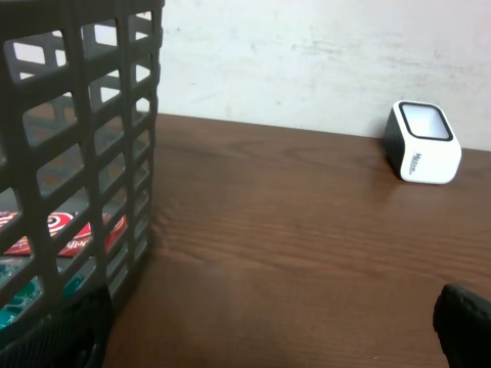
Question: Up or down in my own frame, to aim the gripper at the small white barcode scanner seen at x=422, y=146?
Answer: Down

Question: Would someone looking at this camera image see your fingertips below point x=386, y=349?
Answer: No

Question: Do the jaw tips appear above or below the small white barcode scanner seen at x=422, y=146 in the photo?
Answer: Below

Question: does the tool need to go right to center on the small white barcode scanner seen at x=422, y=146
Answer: Yes

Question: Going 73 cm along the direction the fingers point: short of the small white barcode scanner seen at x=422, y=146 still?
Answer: No

